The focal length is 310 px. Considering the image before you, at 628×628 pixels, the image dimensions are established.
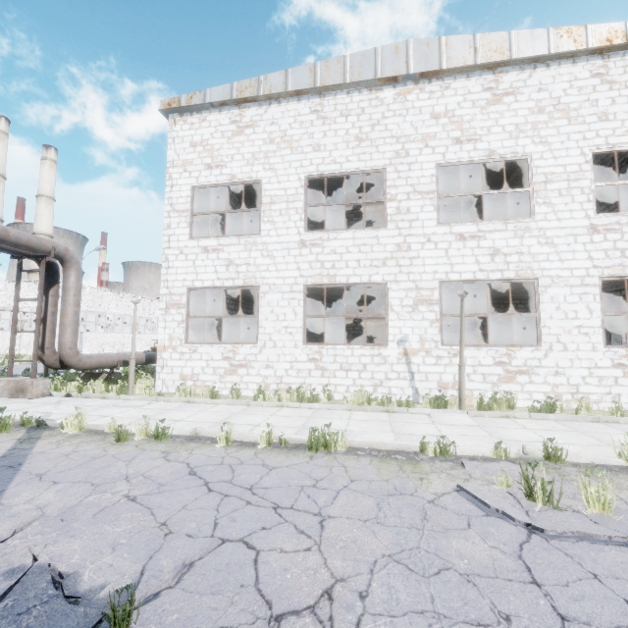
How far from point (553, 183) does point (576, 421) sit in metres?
7.09

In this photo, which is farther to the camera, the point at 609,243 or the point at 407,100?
the point at 407,100

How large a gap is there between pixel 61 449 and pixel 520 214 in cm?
2273

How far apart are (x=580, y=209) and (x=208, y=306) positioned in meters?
14.5

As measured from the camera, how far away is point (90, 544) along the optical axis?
288cm

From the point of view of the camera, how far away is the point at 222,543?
2.99 m

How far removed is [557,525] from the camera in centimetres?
324

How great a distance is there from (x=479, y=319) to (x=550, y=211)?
970cm

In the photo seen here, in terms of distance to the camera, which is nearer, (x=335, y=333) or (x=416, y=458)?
(x=416, y=458)

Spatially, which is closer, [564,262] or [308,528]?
[308,528]

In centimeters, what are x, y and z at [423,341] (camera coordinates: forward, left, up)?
(1011, -352, -90)

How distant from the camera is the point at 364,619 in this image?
218 centimetres

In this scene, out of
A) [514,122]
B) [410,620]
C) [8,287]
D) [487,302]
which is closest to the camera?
[410,620]

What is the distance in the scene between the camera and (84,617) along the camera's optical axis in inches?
84.2

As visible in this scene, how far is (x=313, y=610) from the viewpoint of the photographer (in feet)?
7.38

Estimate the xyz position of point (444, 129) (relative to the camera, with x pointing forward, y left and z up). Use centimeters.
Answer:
(1059, -438, 624)

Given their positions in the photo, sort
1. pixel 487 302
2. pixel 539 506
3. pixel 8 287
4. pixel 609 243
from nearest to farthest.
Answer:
pixel 539 506 < pixel 609 243 < pixel 487 302 < pixel 8 287

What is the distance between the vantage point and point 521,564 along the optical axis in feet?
8.97

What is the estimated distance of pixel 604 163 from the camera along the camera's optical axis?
556 inches

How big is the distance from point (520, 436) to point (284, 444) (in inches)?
192

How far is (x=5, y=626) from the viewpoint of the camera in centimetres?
205

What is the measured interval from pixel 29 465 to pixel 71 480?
3.69 ft

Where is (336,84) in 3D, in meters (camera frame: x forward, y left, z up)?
(11.16, -0.78, 8.15)
